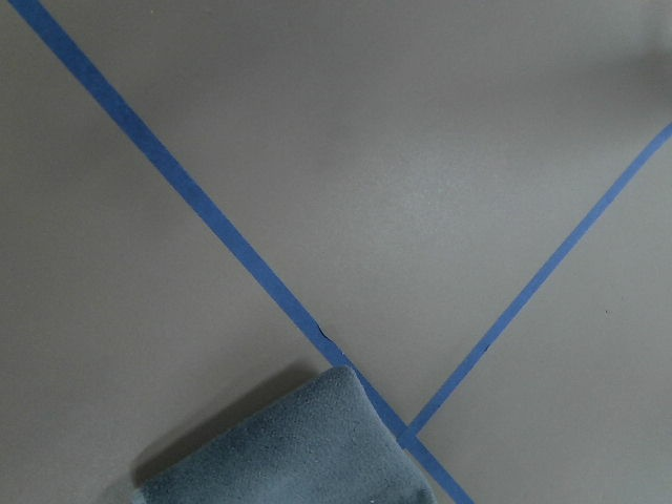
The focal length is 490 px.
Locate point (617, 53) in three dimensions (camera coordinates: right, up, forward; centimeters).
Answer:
(21.2, 15.1, 36.4)

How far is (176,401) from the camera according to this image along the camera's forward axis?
25.7 centimetres

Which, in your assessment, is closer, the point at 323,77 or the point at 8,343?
the point at 8,343

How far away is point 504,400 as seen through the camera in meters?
0.355

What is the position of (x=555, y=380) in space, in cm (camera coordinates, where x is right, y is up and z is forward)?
(16.9, -9.7, 37.4)

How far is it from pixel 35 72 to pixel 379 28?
0.589 feet

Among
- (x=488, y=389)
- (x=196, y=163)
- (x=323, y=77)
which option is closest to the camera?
(x=196, y=163)

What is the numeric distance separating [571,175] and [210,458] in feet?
1.011

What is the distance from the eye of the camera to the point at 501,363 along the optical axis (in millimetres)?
350

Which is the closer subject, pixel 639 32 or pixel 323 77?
pixel 323 77

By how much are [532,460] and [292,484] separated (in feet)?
0.680

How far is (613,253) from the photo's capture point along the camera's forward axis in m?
0.387

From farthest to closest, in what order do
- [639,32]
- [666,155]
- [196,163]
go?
[666,155], [639,32], [196,163]

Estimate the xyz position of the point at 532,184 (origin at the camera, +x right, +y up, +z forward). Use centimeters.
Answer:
(13.9, 4.9, 34.3)

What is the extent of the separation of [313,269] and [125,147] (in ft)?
0.383

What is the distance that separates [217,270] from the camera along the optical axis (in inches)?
10.19

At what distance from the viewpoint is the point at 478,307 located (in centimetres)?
33.5

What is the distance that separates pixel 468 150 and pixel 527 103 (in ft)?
0.195

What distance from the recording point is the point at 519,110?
331mm

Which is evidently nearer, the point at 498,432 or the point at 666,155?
the point at 498,432

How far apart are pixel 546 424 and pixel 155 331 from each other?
0.980 feet

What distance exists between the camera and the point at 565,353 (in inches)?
14.79

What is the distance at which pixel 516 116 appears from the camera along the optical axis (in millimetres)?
331
